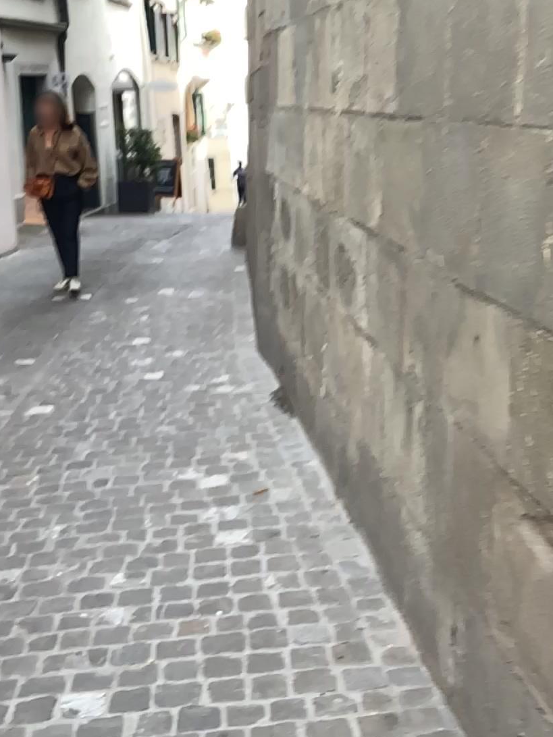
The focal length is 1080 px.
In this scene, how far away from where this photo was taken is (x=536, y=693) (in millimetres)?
2083

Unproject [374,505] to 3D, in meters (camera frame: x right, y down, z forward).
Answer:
(0.31, 0.43, 3.42)

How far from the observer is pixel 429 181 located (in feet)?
8.60

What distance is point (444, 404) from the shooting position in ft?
8.59

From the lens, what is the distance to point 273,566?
11.2 feet

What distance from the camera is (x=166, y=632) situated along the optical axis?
119 inches

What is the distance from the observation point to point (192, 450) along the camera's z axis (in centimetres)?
453

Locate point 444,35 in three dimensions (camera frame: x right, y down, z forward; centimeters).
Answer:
(39, -77, 246)

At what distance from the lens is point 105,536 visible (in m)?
3.70

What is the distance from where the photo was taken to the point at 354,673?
109 inches

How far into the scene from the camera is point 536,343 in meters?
2.03

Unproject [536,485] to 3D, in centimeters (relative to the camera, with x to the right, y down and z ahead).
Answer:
(49, 22, 204)

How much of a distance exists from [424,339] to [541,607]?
89cm
